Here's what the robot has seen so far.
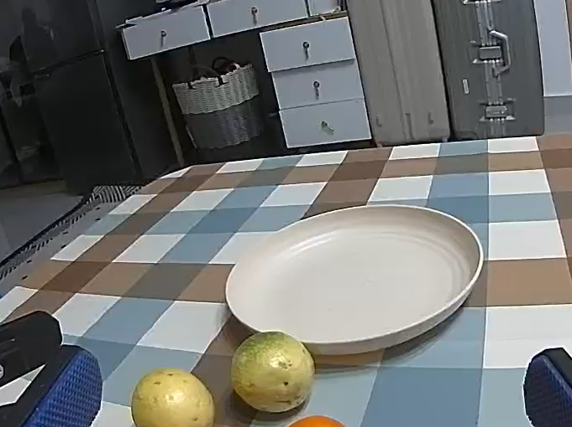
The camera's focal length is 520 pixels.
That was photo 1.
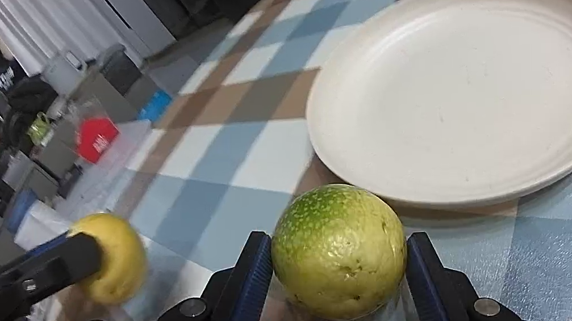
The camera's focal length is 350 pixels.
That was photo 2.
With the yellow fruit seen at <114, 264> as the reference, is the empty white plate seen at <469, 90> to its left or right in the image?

right

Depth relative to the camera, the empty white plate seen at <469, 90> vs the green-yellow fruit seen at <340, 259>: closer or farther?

farther

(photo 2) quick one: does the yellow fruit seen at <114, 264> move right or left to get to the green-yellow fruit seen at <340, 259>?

right

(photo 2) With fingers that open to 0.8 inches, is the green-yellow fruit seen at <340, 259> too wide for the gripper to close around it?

yes

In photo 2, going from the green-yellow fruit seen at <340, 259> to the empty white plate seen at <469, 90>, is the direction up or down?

up

